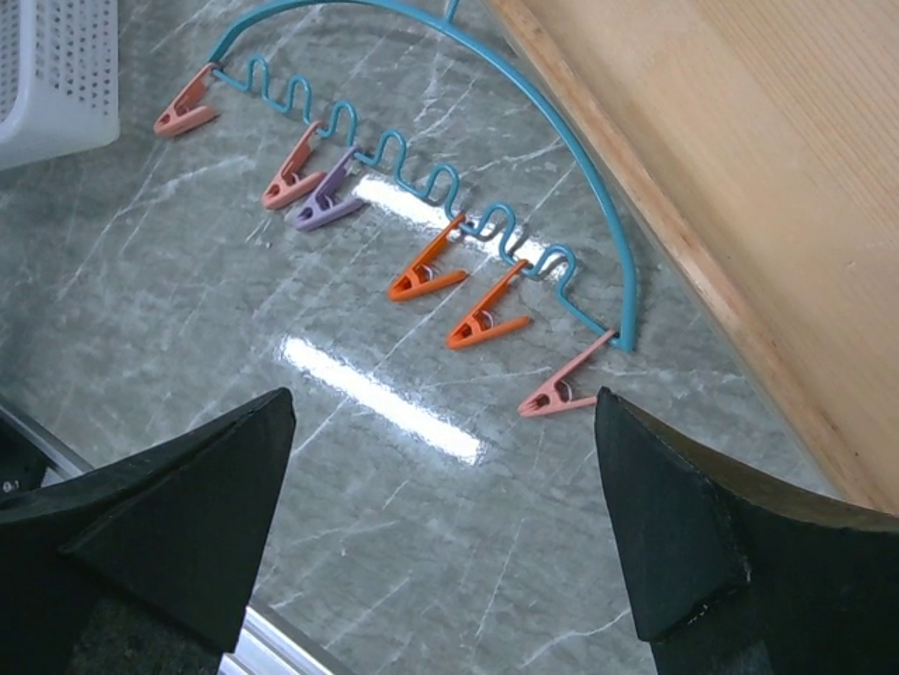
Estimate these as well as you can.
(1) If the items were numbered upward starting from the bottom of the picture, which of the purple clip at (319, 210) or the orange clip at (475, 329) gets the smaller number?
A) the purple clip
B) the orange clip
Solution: B
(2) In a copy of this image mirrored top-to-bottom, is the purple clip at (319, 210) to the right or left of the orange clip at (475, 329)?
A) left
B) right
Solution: A
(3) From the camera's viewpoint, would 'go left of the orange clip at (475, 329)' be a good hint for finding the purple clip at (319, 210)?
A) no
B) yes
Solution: B
